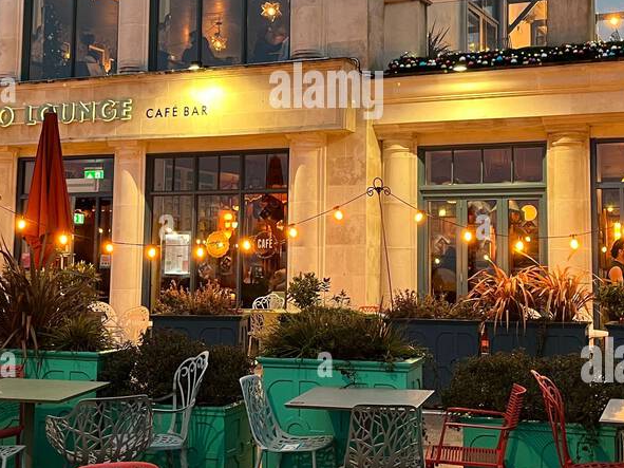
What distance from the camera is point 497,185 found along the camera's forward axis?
16331 mm

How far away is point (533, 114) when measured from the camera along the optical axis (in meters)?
15.3

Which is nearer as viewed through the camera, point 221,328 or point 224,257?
point 221,328

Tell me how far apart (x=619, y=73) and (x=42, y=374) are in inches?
376

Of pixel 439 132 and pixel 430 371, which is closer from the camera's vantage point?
pixel 430 371

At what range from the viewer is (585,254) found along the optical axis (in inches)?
613

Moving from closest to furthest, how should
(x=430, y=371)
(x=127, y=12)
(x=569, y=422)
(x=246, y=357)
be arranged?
(x=569, y=422), (x=246, y=357), (x=430, y=371), (x=127, y=12)

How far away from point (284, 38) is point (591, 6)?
5206mm

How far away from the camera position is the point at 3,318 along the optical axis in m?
9.99

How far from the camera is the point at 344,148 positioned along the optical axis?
1659 centimetres

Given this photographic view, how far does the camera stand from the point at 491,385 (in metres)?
7.80

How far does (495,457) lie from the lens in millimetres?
7292

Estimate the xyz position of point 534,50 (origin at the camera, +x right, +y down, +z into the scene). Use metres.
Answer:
(3.46, -2.85, 15.43)

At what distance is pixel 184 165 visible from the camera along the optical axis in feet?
60.0

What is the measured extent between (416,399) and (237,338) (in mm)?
5719

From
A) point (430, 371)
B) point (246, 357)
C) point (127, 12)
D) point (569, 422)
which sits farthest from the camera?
point (127, 12)

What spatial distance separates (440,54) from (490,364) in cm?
934

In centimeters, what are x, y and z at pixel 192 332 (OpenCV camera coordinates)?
(-152, 124, 1308)

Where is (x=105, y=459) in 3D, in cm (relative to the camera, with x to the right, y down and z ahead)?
(-137, 148, 689)

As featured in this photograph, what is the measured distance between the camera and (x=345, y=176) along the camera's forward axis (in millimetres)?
16556

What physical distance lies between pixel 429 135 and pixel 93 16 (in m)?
7.11

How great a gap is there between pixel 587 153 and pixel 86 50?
9.64 meters

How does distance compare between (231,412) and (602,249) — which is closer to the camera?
(231,412)
